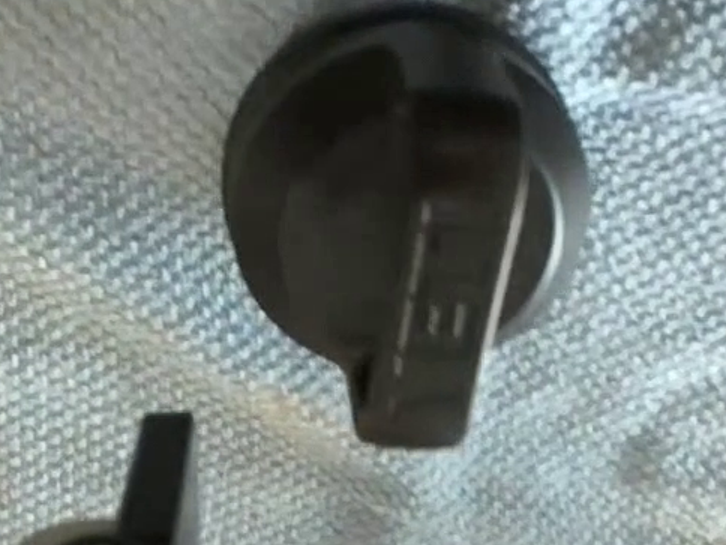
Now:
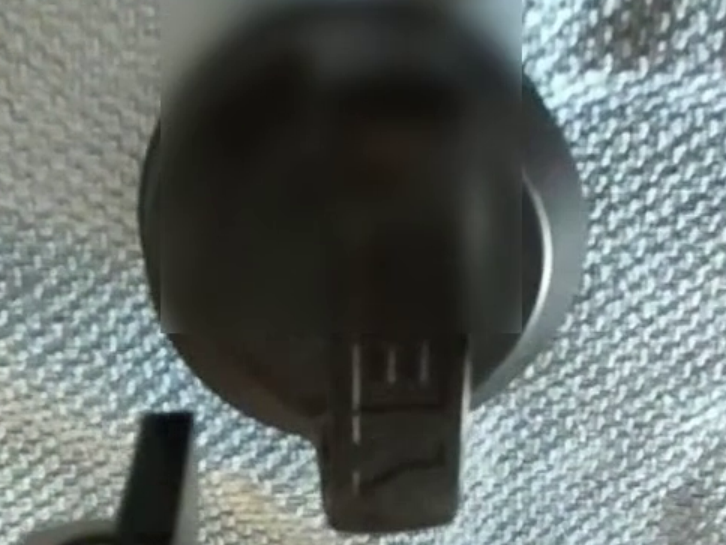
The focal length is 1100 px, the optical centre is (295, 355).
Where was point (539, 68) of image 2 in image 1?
[566, 71]
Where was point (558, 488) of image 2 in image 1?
[535, 425]
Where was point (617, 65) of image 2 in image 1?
[631, 75]
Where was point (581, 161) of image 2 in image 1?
[590, 152]
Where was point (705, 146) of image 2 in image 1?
[695, 151]
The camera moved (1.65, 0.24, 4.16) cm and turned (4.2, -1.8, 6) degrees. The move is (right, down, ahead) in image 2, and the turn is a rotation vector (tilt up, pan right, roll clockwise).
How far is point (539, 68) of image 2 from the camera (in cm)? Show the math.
In image 1: (566, 71)
Lens distortion: small
With the camera's turn undone = (566, 71) rotated by (-4.2, 1.8, -6) degrees = (571, 125)
Shift in y = 125 - 68 = 57 px
Pixels from centre = 125 - 355 = -230 px
Depth = (focal length * move down - pixels from centre * move ahead) / shift = (1100 * 0.24 - (-230) * 4.16) / 57 = (264 - (-956.8)) / 57 = 1220.8 / 57 = 21.4 cm
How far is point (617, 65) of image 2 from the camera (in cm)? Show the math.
In image 1: (631, 75)
Lens distortion: small
With the camera's turn undone = (631, 75) rotated by (-4.2, 1.8, -6) degrees = (636, 122)
Shift in y = 122 - 65 = 57 px
Pixels from centre = 122 - 355 = -233 px
Depth = (focal length * move down - pixels from centre * move ahead) / shift = (1100 * 0.24 - (-233) * 4.16) / 57 = (264 - (-969.28)) / 57 = 1233.28 / 57 = 21.6 cm
